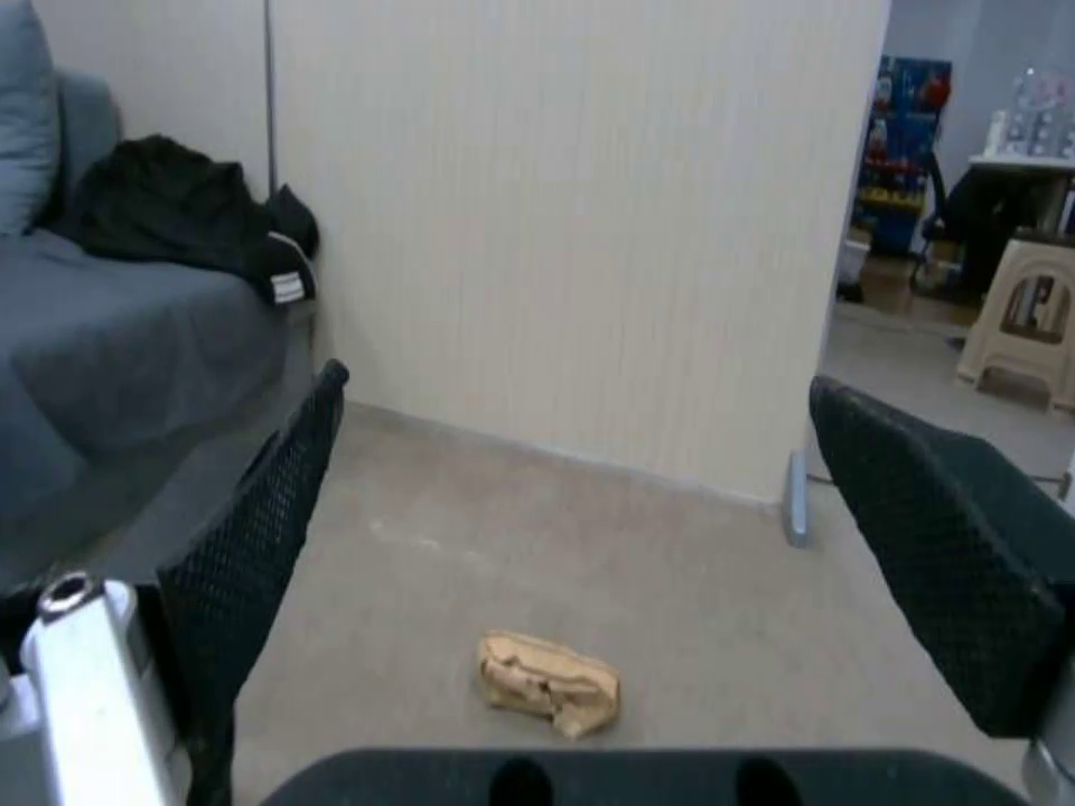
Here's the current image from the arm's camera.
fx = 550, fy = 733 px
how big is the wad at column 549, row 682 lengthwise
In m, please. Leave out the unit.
0.184
